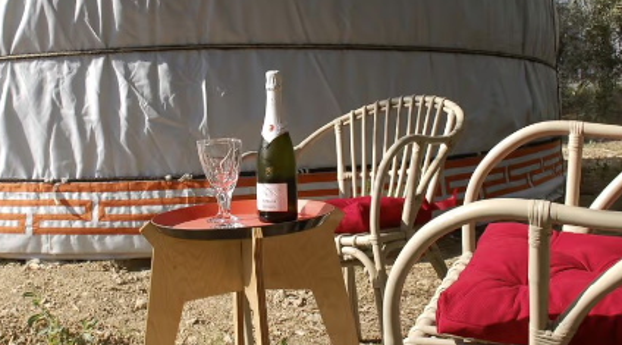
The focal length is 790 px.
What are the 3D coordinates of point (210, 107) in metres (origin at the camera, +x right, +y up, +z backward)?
(-0.44, 0.28, -3.40)

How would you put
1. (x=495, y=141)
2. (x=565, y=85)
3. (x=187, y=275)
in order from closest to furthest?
(x=187, y=275)
(x=495, y=141)
(x=565, y=85)

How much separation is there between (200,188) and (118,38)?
29.0 inches

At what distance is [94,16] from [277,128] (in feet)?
6.73

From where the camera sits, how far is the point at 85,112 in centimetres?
335

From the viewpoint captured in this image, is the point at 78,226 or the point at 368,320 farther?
the point at 78,226

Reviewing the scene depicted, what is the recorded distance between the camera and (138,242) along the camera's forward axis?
3.33 meters

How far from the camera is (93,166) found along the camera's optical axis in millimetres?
3361

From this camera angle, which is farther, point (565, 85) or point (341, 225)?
point (565, 85)

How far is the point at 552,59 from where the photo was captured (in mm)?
5031

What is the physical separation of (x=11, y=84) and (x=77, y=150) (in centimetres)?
42

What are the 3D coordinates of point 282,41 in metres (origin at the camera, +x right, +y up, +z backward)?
(-0.13, 0.59, -3.51)

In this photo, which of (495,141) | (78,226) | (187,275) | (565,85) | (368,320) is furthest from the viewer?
(565,85)

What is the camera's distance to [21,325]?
268 centimetres

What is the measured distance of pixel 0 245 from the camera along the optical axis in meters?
3.34

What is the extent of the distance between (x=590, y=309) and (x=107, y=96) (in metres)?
2.75

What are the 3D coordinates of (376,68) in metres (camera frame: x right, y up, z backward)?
(0.30, 0.49, -3.69)

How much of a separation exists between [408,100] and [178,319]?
3.91 ft

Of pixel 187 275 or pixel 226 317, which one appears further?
pixel 226 317

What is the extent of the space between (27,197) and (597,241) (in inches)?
102

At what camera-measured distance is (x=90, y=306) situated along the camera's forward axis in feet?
9.57

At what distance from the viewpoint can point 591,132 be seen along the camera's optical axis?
1455mm

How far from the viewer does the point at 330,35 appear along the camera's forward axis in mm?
3578
